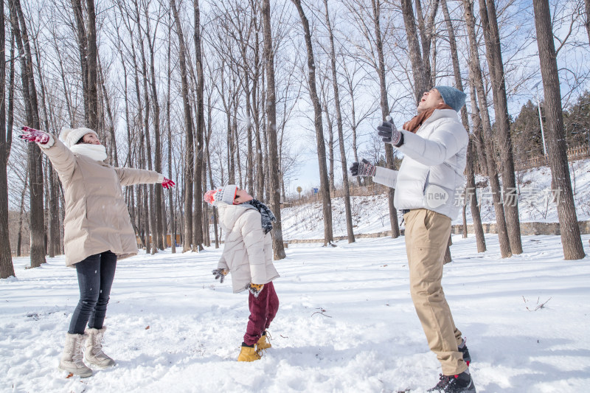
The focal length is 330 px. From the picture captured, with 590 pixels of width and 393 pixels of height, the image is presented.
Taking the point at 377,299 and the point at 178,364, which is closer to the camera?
the point at 178,364

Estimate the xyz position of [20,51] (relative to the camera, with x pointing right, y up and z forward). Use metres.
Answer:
(-8.77, 4.62, 10.39)

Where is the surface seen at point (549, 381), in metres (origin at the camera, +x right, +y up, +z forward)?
(1.60, -1.16, 2.04)

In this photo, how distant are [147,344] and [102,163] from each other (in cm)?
174

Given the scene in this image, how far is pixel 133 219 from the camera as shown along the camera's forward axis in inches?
816

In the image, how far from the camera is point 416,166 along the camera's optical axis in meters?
2.15

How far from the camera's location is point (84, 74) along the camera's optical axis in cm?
919

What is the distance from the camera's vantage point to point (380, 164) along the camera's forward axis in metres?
28.3

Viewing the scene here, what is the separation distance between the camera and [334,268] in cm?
645

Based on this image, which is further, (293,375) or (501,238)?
(501,238)

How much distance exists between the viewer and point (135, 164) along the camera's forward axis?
21391 mm

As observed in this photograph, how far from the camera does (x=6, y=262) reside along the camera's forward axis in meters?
7.14

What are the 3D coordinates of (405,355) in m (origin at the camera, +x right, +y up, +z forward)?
(0.86, -1.24, 2.55)

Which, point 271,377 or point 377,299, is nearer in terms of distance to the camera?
point 271,377

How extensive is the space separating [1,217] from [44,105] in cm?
1021

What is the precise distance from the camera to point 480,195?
2125cm

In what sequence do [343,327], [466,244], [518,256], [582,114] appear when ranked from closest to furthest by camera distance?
1. [343,327]
2. [518,256]
3. [466,244]
4. [582,114]

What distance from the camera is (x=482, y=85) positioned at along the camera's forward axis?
27.9 feet

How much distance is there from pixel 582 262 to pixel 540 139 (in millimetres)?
33539

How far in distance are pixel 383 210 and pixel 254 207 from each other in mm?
24806

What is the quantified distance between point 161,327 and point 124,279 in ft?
12.8

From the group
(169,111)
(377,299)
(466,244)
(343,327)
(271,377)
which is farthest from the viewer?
(169,111)

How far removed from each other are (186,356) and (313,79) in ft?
34.4
